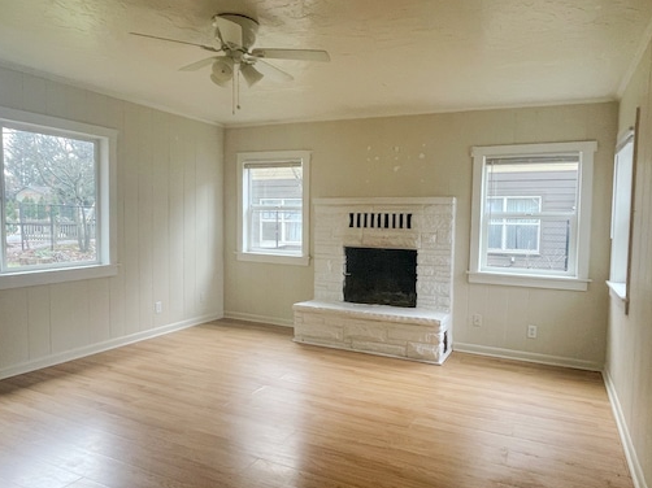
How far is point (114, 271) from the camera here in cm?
461

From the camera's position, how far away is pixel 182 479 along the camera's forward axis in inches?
92.4

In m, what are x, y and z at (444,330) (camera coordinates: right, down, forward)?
(1.17, 0.85, 4.46)

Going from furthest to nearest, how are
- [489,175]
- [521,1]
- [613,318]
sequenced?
[489,175], [613,318], [521,1]

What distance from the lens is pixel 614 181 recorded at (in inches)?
156

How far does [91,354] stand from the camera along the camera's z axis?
4.41m

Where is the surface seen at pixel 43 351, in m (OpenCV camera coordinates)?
(-2.46, 0.94, 4.03)

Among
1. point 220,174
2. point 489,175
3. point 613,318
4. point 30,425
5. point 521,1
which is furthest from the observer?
point 220,174

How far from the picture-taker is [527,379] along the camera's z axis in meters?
3.89

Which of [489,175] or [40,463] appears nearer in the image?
[40,463]

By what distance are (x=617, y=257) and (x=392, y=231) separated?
2.06 metres

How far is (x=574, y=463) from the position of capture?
2528mm

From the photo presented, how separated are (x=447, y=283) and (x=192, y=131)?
341 centimetres

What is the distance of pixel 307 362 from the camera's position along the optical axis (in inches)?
169

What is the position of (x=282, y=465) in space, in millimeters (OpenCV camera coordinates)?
(-239, 1218, 2493)

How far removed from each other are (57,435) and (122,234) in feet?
7.55

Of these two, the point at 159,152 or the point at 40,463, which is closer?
the point at 40,463

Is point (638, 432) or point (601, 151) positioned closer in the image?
point (638, 432)

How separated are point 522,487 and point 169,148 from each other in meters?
4.61

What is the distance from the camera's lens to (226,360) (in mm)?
4334

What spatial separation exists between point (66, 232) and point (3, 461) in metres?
2.28

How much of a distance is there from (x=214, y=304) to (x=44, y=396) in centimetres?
272

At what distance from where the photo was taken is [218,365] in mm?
4179
